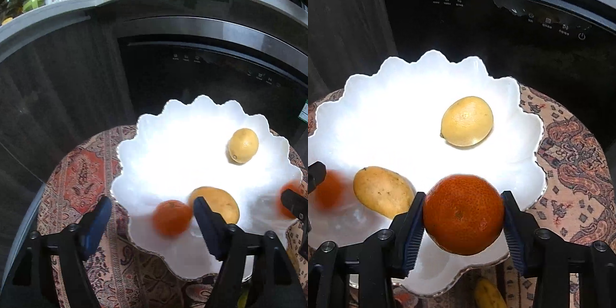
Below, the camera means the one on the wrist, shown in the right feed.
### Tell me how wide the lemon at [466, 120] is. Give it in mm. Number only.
63

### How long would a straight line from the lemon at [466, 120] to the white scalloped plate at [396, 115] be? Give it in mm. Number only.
115

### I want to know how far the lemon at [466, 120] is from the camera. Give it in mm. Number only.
209

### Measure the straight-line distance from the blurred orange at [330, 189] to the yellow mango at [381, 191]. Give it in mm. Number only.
71

